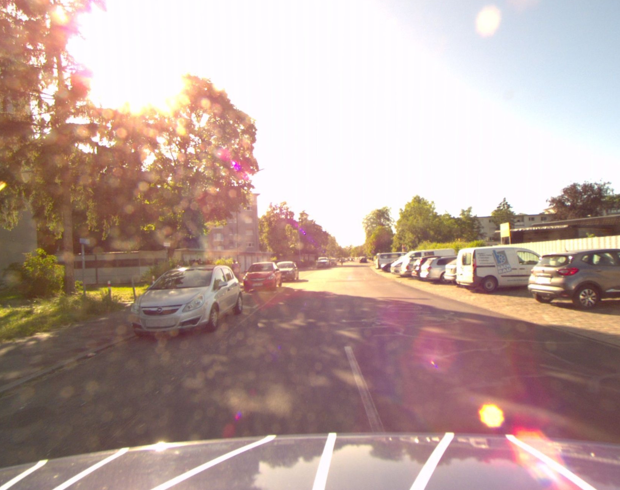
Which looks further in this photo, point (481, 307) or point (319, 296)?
point (319, 296)

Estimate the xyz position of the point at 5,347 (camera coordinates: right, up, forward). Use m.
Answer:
(-6.19, -2.12, 7.48)

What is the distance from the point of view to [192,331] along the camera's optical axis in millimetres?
6993

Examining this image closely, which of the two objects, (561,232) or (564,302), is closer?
(564,302)

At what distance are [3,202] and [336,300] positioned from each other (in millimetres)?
13869

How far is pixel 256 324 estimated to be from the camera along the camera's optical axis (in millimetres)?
9154

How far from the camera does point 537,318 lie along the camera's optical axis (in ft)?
27.3

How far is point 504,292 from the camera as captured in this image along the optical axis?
13.5 m

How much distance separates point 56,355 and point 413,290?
13.7 metres

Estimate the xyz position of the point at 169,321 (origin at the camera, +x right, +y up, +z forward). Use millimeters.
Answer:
(-2696, -1504, 6914)

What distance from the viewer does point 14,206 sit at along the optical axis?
54.5ft

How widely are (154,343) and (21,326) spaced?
13.5 ft

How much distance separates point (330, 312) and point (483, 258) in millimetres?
6698

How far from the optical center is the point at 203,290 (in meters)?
8.14

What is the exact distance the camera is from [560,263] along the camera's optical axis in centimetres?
955

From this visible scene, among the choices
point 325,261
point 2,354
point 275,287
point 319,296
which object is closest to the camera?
point 2,354

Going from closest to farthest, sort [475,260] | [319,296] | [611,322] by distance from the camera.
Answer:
1. [611,322]
2. [475,260]
3. [319,296]

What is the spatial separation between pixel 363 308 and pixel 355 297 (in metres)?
3.16

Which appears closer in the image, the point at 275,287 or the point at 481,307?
the point at 481,307

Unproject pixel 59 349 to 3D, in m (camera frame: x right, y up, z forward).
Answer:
(-5.05, -2.14, 7.33)

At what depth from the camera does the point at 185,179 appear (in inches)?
975

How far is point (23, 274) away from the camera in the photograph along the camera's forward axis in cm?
1573

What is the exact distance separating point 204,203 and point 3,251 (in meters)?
13.9
